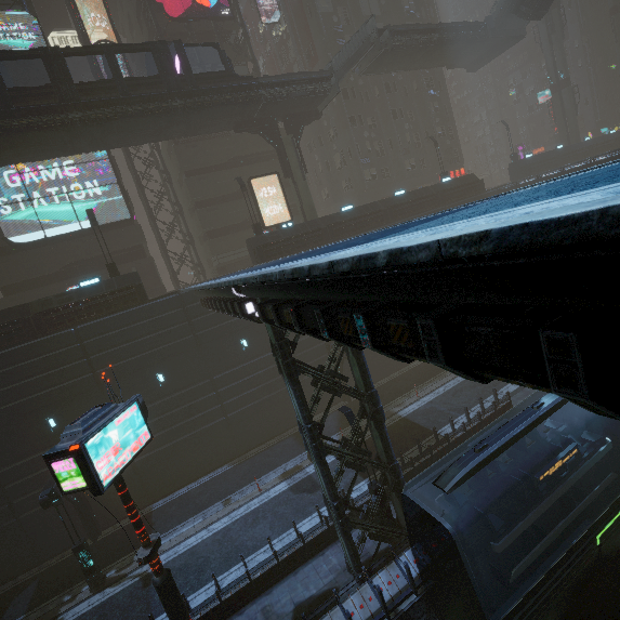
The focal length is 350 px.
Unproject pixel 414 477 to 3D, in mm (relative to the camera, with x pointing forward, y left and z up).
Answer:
(16902, -5042, -8055)

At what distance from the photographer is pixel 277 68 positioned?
44.9 metres

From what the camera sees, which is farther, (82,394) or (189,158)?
(189,158)

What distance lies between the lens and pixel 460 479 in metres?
9.67

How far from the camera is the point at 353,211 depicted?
2802cm

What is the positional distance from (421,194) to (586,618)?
27944 mm

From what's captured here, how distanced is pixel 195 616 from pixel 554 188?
56.8 feet

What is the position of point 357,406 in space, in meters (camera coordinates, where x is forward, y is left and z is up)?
(25.86, -3.51, -7.11)

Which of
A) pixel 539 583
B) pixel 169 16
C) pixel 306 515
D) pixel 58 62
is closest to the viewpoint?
pixel 539 583

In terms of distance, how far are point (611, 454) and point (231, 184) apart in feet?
108

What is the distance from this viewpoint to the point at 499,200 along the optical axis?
4460 mm

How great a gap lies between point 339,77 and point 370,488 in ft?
95.1

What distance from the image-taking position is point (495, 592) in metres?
10.1

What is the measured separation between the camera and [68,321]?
66.3 feet

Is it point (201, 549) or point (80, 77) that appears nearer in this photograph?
point (201, 549)

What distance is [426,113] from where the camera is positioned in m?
42.2

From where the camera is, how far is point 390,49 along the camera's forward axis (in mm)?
28509

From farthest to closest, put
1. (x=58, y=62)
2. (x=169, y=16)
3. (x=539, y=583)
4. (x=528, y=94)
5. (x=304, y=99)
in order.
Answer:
(x=528, y=94)
(x=169, y=16)
(x=304, y=99)
(x=58, y=62)
(x=539, y=583)

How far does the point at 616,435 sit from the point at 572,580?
16.4ft

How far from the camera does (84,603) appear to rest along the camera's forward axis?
16.1m

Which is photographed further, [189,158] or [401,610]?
[189,158]

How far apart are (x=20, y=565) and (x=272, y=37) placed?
5489 cm

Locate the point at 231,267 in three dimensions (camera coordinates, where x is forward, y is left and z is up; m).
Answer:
(33.87, 7.78, 4.18)
